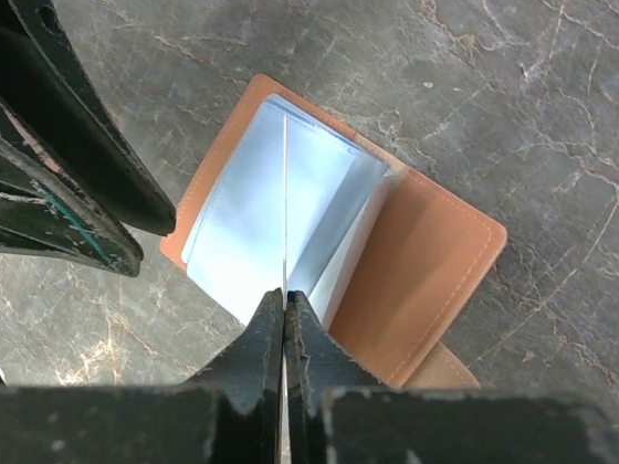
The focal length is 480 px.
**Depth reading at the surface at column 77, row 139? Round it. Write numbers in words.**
six inches

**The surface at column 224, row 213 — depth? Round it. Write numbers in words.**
nine inches

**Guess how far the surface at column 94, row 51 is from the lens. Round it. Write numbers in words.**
ten inches

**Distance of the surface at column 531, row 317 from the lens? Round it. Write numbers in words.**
eight inches

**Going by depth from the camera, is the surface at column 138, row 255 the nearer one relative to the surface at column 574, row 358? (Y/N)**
Y

